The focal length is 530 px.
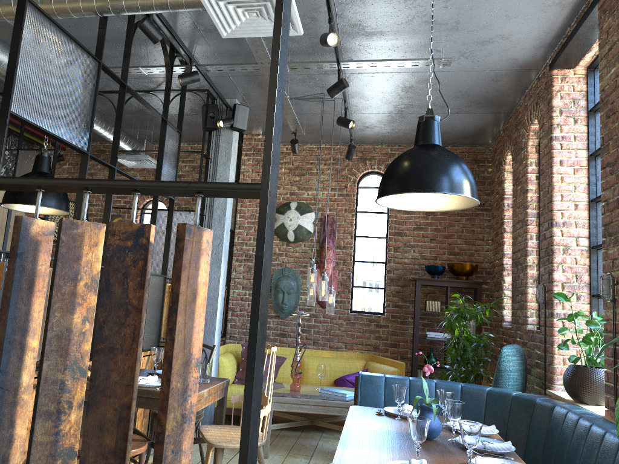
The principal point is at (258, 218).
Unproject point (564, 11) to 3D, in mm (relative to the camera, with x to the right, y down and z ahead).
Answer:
(2013, -1368, 3517)

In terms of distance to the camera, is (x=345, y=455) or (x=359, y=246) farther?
(x=359, y=246)

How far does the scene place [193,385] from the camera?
66 cm

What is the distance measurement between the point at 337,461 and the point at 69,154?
21.4ft

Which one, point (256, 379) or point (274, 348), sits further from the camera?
point (274, 348)

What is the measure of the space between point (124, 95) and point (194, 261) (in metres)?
3.23

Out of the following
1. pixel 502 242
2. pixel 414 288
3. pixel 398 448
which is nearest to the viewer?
pixel 398 448

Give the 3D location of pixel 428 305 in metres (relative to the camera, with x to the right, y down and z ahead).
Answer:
(1.88, 0.97, 5.90)

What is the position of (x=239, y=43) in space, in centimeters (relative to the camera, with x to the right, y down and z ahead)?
(-16, -142, 432)

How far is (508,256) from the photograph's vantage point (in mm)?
5469

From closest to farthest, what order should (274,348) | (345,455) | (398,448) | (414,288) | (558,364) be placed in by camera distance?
(345,455)
(398,448)
(274,348)
(558,364)
(414,288)

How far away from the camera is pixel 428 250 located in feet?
20.7

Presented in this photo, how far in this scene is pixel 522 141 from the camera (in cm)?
484

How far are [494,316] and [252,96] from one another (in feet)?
11.5

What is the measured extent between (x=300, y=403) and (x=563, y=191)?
263 centimetres

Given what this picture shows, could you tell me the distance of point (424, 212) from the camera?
21.0 feet

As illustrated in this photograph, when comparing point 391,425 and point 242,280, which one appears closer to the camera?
point 391,425

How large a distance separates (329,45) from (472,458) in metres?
2.46

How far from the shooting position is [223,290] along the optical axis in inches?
212

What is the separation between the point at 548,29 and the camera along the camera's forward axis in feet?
12.3

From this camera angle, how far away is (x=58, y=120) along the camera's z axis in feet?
9.70

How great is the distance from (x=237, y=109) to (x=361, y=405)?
9.90 ft

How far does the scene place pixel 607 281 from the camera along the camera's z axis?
110 inches
